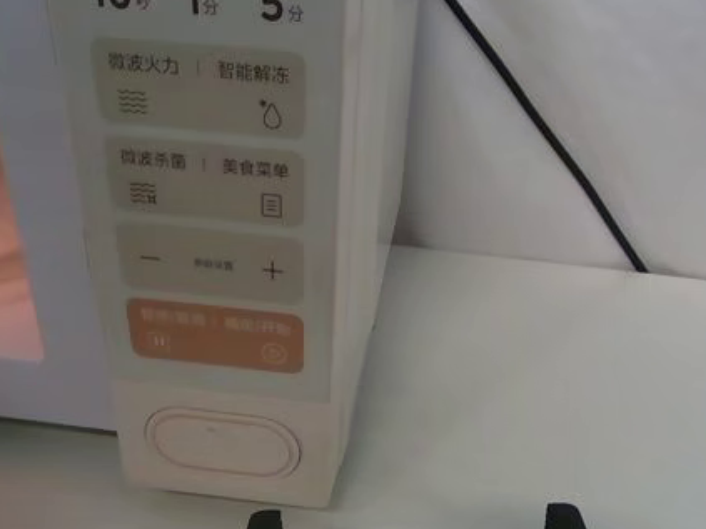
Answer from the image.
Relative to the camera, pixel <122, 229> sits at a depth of 0.204 m.
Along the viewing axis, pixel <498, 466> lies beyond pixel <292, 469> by 0.056 m.
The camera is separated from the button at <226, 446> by 0.239 m.
